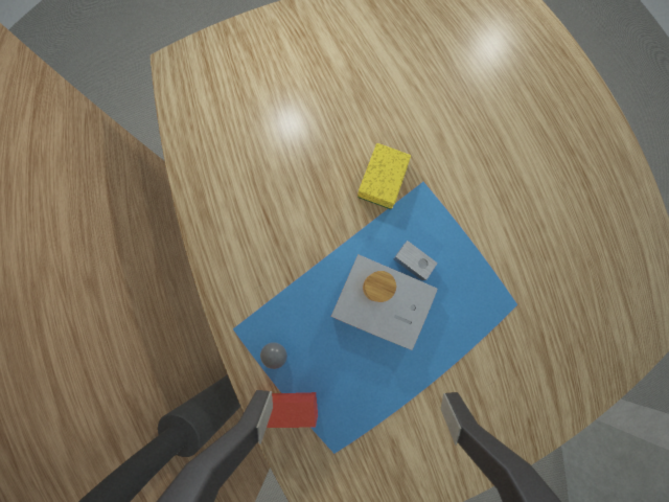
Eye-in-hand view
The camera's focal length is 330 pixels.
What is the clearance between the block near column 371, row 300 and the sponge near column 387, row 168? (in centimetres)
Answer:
9.4
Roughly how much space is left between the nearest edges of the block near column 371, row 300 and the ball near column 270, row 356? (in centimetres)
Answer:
9.0
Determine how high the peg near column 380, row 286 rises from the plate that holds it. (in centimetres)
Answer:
5.2
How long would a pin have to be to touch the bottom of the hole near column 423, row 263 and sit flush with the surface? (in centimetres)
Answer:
0.7
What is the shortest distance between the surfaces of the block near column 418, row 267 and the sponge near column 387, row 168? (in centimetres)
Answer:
6.1
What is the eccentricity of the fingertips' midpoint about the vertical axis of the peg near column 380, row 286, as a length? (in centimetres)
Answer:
8.5
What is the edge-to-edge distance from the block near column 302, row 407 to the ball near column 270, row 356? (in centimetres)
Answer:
4.8
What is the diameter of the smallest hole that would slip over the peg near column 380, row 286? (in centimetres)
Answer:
4.3
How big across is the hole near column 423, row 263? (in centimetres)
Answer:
1.6
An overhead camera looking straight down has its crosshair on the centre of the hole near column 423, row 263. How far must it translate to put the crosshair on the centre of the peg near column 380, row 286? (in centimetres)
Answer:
8.2
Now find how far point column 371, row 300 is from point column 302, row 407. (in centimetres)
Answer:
19.4
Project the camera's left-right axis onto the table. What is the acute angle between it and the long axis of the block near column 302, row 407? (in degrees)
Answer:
4
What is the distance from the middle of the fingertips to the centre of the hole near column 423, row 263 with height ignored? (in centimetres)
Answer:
16.0
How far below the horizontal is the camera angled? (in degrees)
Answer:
82
